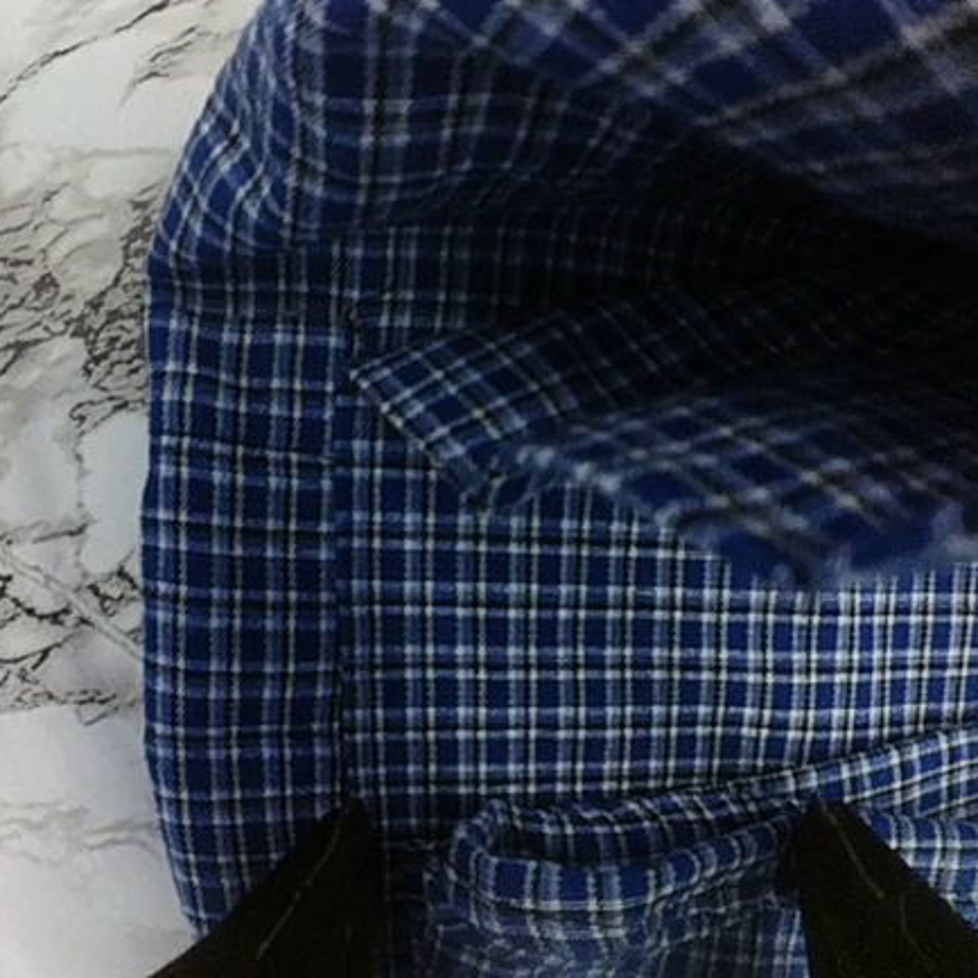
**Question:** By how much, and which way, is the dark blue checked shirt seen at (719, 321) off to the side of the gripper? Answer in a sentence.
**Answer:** To line the gripper up with the dark blue checked shirt seen at (719, 321), it needs to move 0.016 metres to the right.

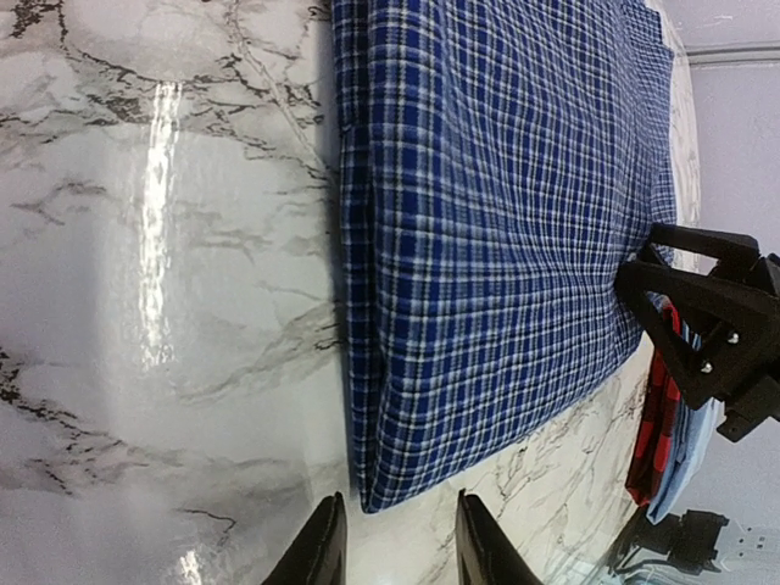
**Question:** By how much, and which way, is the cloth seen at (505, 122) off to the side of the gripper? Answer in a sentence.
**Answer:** To line the gripper up with the cloth seen at (505, 122), it needs to move 0.031 metres to the right.

